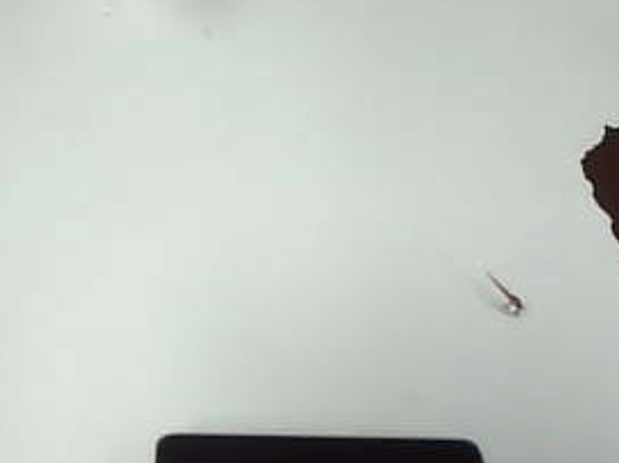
A string stretched from the spot at pixel (71, 421) to the spot at pixel (351, 50) would measure 0.12 metres.
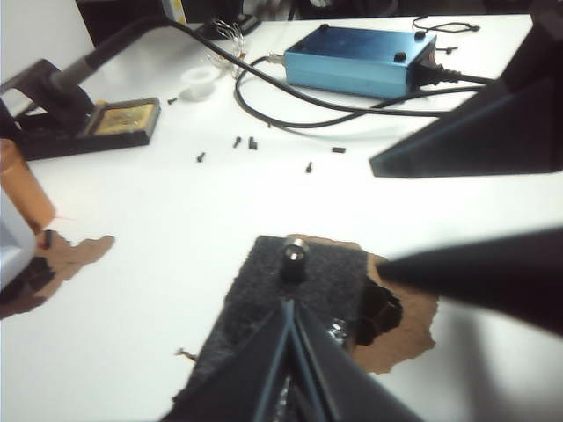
A string stretched from the spot at pixel (127, 182) to the sponge at (308, 280) would measure 0.21 metres.
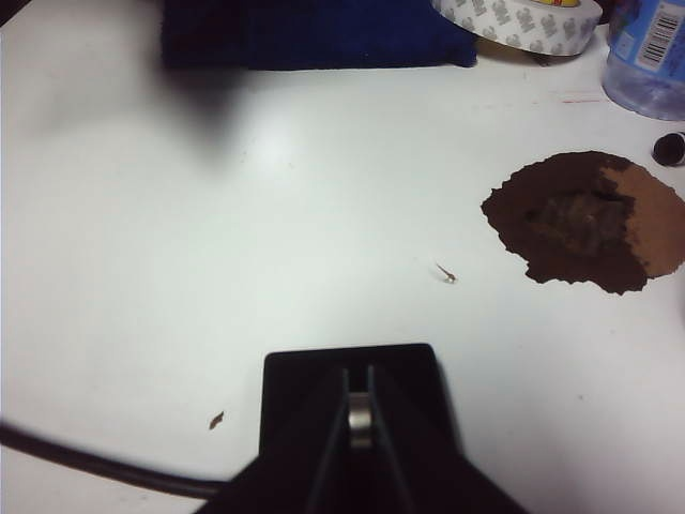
A string stretched from the box at (300, 391) to the spot at pixel (321, 185) would measure 0.09 metres.
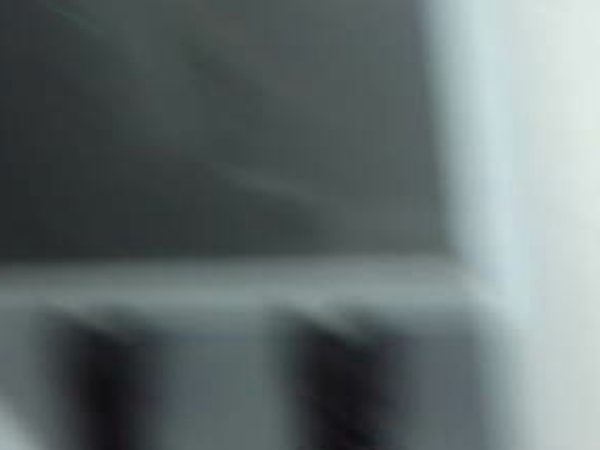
A string stretched from the spot at pixel (296, 30) to the spot at pixel (584, 161) would measure 0.28 metres.
